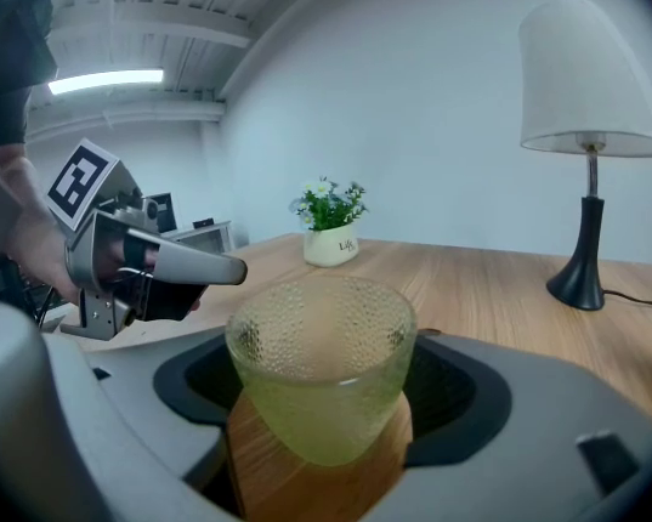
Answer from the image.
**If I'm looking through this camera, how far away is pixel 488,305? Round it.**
Looks like 0.15m.

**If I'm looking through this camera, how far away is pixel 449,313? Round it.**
Looks like 0.16m.

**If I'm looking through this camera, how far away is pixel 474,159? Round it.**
Looks like 0.50m.

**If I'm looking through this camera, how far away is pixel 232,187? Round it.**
Looks like 1.94m.

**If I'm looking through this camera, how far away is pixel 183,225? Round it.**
Looks like 2.08m.

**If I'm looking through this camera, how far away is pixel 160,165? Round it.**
Looks like 1.67m.

